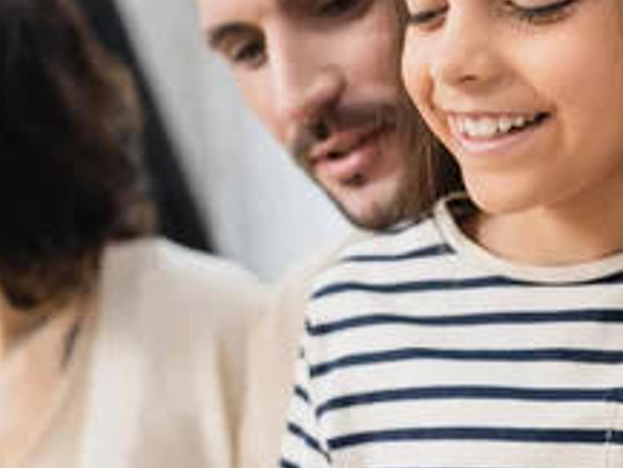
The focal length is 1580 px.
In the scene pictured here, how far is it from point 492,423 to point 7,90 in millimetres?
789

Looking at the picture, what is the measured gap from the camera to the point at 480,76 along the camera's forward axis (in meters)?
0.82

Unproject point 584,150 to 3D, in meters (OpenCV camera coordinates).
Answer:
(0.15, -0.04, 0.84)

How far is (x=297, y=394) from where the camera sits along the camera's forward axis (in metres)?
1.06

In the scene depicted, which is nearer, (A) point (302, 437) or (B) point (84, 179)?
(A) point (302, 437)

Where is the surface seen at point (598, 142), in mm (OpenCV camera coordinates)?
(154, -49, 842)

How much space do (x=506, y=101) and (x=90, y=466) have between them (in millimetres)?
714

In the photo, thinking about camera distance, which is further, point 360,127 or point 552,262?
point 360,127

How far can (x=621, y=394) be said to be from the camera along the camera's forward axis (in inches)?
34.4

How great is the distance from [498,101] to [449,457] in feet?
0.73

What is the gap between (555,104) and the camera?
0.82m

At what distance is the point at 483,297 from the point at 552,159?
0.49ft

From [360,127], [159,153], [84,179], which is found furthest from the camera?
[159,153]

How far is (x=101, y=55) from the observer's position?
1.67m

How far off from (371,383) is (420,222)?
13 cm

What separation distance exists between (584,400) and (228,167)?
8.49 ft

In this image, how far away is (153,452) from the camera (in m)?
1.42

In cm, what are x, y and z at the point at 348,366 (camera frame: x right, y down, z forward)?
(2, 8, 100)

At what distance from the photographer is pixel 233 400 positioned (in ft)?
4.85

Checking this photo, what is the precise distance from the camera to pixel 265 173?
3473 mm

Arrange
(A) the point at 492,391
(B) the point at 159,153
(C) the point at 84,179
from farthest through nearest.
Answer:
(B) the point at 159,153 → (C) the point at 84,179 → (A) the point at 492,391

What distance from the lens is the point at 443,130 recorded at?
88cm

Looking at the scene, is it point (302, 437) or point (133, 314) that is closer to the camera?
point (302, 437)
